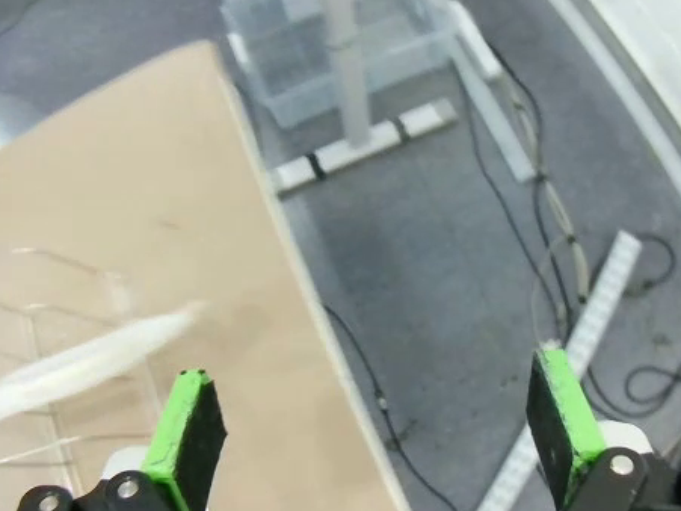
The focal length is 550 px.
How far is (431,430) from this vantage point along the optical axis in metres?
1.268

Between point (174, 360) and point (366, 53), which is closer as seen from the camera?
point (174, 360)

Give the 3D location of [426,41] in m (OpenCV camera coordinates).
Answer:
(0.233, -0.600, 1.442)

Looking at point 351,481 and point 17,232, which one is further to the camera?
point 17,232

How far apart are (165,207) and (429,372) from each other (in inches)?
40.54

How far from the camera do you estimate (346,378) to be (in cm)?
34.6

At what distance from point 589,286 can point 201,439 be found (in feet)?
4.579

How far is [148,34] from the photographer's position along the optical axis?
164.7 cm

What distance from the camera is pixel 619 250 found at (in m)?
1.354

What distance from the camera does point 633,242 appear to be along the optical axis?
53.40 inches

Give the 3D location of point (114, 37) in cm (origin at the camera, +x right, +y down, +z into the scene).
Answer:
(-78.7, -73.5, 166.4)

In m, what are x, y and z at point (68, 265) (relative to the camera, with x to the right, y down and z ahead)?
(-0.212, 0.008, 0.391)

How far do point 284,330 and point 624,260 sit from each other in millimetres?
1269

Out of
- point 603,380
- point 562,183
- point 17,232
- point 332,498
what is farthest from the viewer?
point 562,183

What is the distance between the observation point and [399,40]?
1.477 meters

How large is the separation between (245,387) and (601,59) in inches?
65.30

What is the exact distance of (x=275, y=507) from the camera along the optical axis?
0.323 meters

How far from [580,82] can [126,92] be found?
148.7 centimetres

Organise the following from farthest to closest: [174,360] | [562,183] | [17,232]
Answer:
[562,183] > [17,232] > [174,360]

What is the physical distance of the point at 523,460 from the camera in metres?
1.212

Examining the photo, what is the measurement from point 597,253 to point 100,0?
6.162 feet

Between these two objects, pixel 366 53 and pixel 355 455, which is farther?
pixel 366 53

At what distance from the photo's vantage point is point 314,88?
57.45 inches
